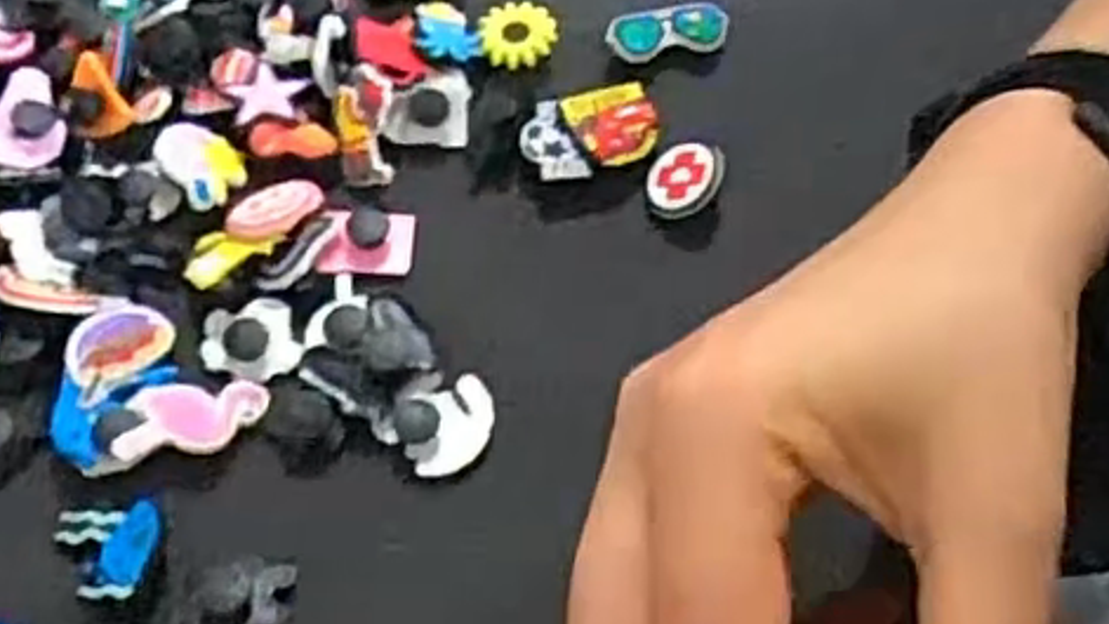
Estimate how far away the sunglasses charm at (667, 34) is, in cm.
41.1
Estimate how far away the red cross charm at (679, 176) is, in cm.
38.1
